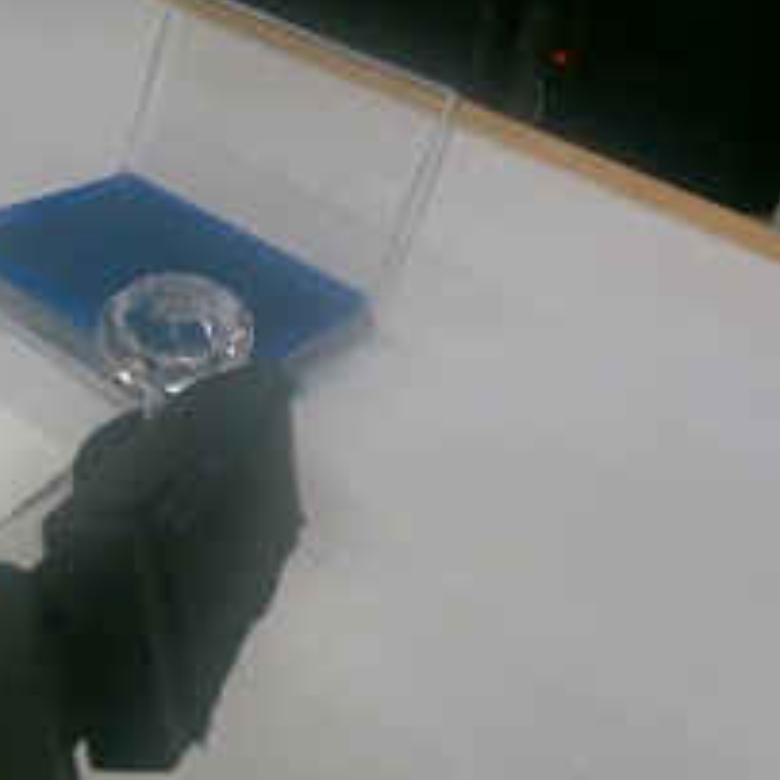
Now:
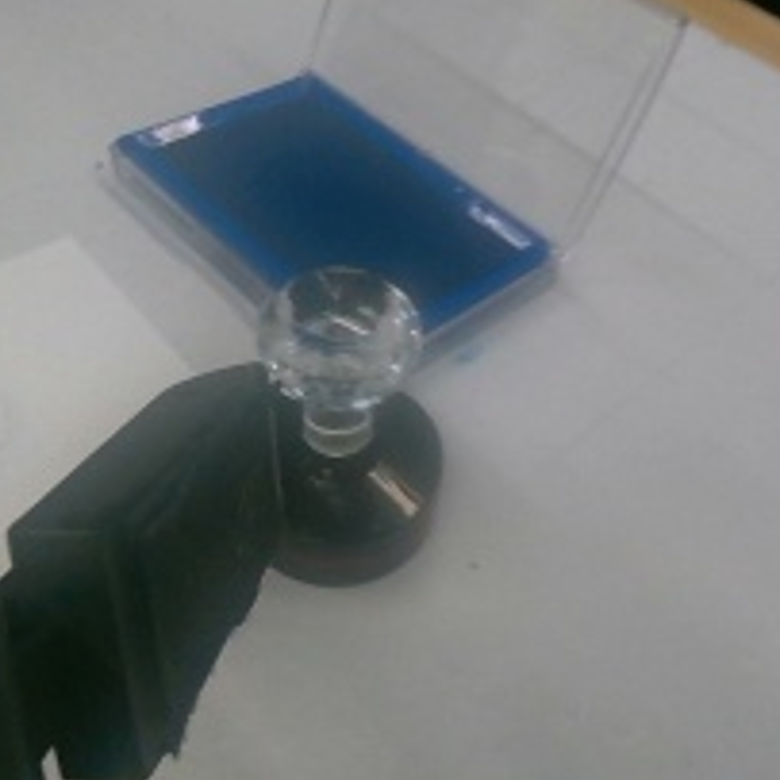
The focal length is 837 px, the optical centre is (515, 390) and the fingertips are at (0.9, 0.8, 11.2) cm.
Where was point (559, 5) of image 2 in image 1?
[348, 118]
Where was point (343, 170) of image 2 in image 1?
[164, 247]
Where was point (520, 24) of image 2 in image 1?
[316, 136]
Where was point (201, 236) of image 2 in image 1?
[26, 307]
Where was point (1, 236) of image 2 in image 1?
out of view
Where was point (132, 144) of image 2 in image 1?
out of view
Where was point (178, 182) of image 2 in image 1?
[0, 261]
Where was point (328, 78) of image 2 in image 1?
[144, 176]
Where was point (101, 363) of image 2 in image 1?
out of view
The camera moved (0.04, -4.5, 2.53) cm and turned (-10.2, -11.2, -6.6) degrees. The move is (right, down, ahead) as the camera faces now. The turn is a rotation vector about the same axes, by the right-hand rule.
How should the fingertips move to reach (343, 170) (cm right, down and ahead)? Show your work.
Match in image 1: (164, 247)
Lens distortion: small
With the camera's turn undone = (164, 247) rotated by (10.2, 11.2, 6.6) degrees = (358, 70)
Parallax in y = 70 − 170 = -100 px
Pixels from centre = 70 − 390 = -320 px
Depth = (focal length × move down − pixels from centre × move ahead) / parallax = (837 × (-4.5) − (-320) × 2.53) / (-100) = (-3766.5 − (-809.6)) / (-100) = -2956.9 / (-100) = 29.6 cm
Right of the camera = (x − centre x) × depth / focal length = (343 − 515) × 29.6 / 837 = -6.1 cm
Down from the camera = (y − centre y) × depth / focal length = (170 − 390) × 29.6 / 837 = -7.8 cm
Offset = (right, down, depth) − fingertips = (-6.1, -7.8, 29.6) − (0.9, 0.8, 11.2) = (-7.0, -8.6, 18.4) cm
Between the fingers? no
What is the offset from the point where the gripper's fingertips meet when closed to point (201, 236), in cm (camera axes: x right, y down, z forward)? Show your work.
Match in image 1: (26, 307)
Lens distortion: small
With the camera's turn undone = (26, 307) rotated by (10.2, 11.2, 6.6) degrees = (232, 122)
Parallax in y = 122 − 236 = -114 px
Pixels from centre = 122 − 390 = -268 px
Depth = (focal length × move down − pixels from centre × move ahead) / parallax = (837 × (-4.5) − (-268) × 2.53) / (-114) = (-3766.5 − (-678.04)) / (-114) = -3088.46 / (-114) = 27.1 cm
Right of the camera = (x − centre x) × depth / focal length = (201 − 515) × 27.1 / 837 = -10.2 cm
Down from the camera = (y − centre y) × depth / focal length = (236 − 390) × 27.1 / 837 = -5.0 cm
Offset = (right, down, depth) − fingertips = (-10.2, -5.0, 27.1) − (0.9, 0.8, 11.2) = (-11.1, -5.8, 15.9) cm
Between the fingers? no
